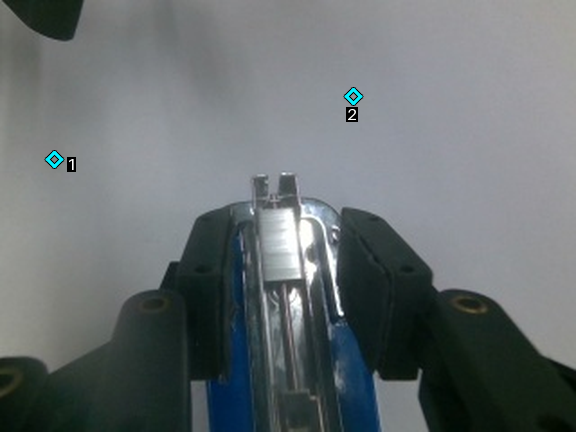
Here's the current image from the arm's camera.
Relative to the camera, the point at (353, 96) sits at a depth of 20 centimeters.
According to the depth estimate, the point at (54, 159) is 17 centimeters from the camera.
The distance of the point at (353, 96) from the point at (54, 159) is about 15 centimeters.
